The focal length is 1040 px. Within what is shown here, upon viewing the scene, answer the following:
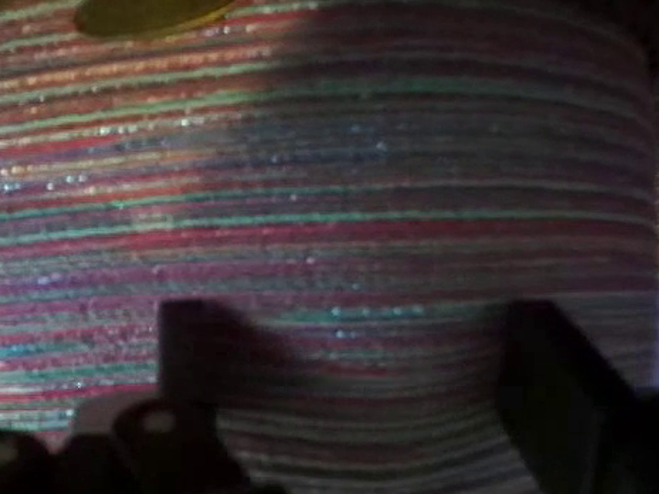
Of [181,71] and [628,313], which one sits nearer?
[181,71]

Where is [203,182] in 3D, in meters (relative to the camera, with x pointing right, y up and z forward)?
(-0.018, 0.009, 0.148)

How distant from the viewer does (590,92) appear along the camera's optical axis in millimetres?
167

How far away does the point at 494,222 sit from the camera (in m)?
0.159

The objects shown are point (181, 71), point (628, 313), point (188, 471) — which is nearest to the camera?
point (188, 471)

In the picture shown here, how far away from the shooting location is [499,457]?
0.558ft

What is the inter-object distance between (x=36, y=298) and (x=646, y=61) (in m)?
0.109

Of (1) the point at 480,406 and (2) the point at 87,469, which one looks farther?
(1) the point at 480,406

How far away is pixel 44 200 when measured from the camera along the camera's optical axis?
0.495 feet

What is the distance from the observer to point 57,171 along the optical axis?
0.490 ft

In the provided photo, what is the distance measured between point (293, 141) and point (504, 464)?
63 millimetres

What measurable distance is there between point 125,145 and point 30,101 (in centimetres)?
1.6

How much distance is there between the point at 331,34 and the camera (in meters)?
0.145

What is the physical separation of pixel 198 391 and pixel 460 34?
0.062m

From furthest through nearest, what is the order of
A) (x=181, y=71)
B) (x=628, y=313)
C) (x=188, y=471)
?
(x=628, y=313) → (x=181, y=71) → (x=188, y=471)

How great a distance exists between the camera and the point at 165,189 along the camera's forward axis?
0.488 ft

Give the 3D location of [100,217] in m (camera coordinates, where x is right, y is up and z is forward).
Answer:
(-0.034, 0.004, 0.151)

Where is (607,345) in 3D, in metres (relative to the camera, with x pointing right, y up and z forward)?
(0.043, -0.016, 0.175)

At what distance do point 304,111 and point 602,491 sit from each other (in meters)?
0.063

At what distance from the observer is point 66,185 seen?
150mm

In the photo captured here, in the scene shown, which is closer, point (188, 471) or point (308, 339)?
point (188, 471)

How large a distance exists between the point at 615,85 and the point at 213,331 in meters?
0.074

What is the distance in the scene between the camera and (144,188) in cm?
14.9
